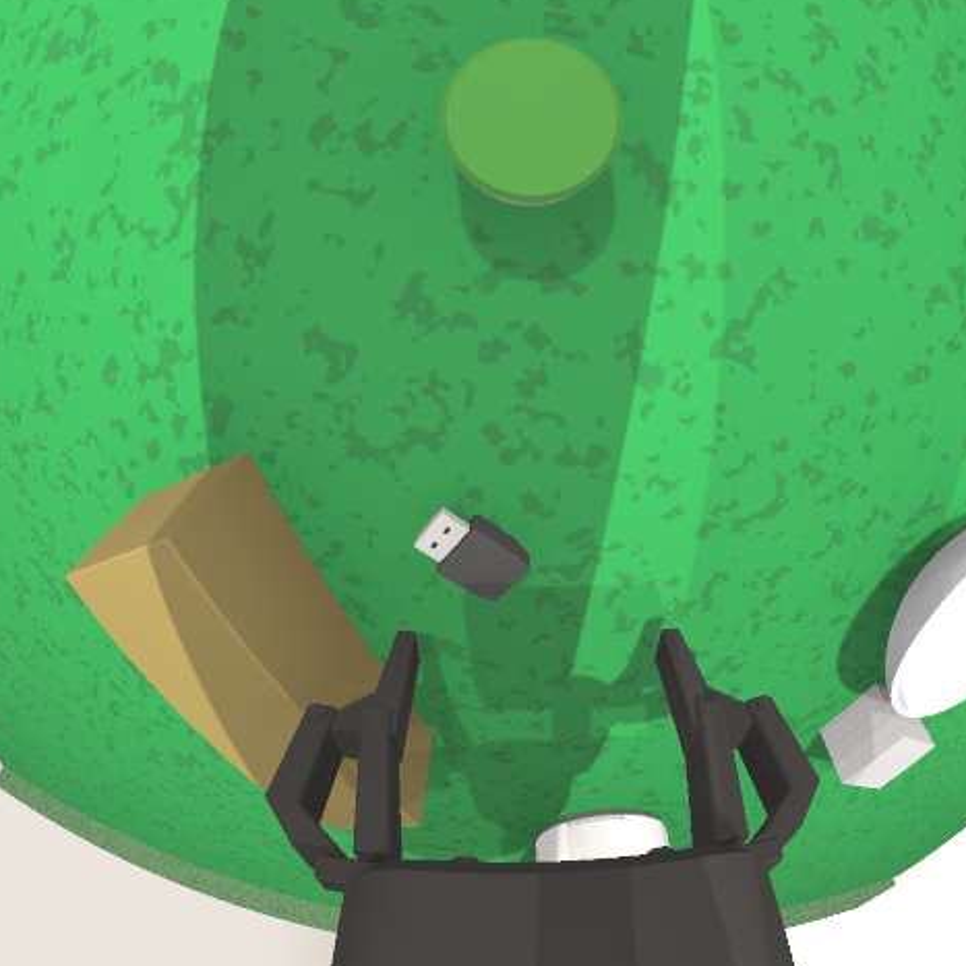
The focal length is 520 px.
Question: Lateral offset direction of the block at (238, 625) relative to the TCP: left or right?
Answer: left

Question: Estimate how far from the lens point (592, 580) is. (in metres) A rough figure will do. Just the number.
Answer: 0.15

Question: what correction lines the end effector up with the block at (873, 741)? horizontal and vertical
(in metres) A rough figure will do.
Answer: right by 0.15, then down by 0.07

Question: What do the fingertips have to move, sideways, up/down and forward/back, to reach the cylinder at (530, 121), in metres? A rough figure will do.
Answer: left by 0.01, then up by 0.14, then back by 0.01

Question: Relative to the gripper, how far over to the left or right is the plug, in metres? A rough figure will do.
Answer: left by 0.02

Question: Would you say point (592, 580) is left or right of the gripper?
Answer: right

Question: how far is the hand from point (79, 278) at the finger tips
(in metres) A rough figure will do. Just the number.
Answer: 0.18

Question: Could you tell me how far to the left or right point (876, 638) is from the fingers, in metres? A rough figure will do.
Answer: right by 0.14

